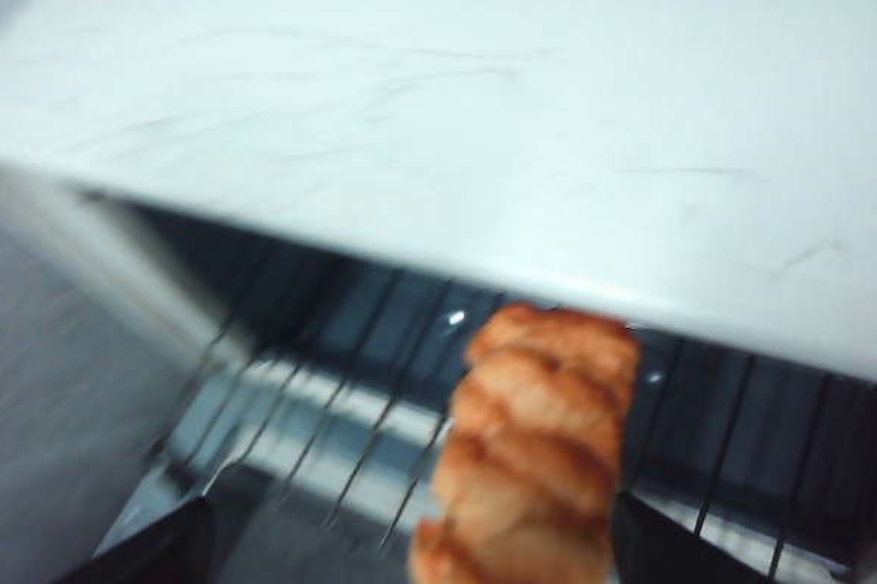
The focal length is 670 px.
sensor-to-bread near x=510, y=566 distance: 18.2 centimeters
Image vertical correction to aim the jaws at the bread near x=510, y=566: down
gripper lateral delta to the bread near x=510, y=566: right 2.6 centimeters
